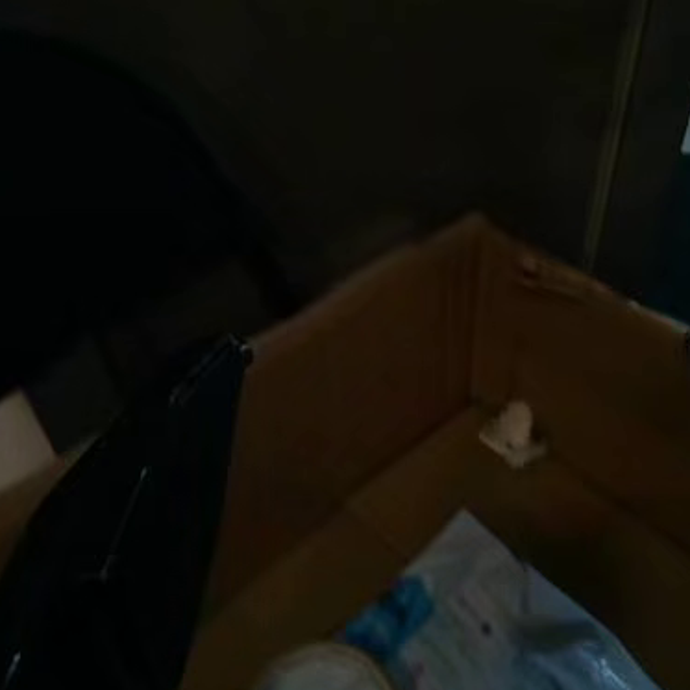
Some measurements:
Edge to edge, how wide is the white scrap?
Options: 7.3 centimeters | 13.6 centimeters | 3.9 centimeters
3.9 centimeters
